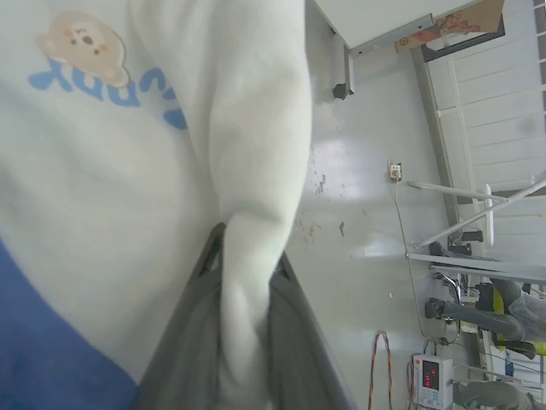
Operator: Which object lies further away from the lens, the spot at pixel 420,171 or the spot at pixel 388,279?
Robot: The spot at pixel 420,171 is more distant.
Operator: Which is nearer to the camera, would you say: the spot at pixel 412,151 or the spot at pixel 319,151?
Robot: The spot at pixel 319,151, it seems.
Operator: what depth is the spot at pixel 394,91 at
Robot: 1.88 metres or so.
